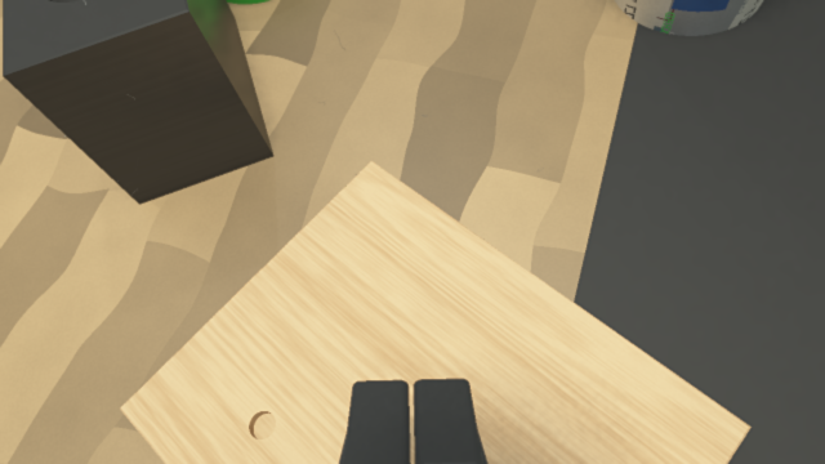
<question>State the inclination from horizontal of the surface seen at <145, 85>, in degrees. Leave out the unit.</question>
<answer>90</answer>
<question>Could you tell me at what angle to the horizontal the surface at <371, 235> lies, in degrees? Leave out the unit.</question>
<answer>0</answer>
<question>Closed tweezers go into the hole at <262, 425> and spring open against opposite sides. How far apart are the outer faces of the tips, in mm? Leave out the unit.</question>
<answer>7</answer>
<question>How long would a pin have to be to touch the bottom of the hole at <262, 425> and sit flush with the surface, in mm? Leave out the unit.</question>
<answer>3</answer>
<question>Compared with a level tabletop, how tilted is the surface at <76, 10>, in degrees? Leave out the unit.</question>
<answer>0</answer>
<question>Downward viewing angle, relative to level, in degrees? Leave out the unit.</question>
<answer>62</answer>
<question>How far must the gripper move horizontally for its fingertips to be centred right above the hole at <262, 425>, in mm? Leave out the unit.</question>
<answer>47</answer>
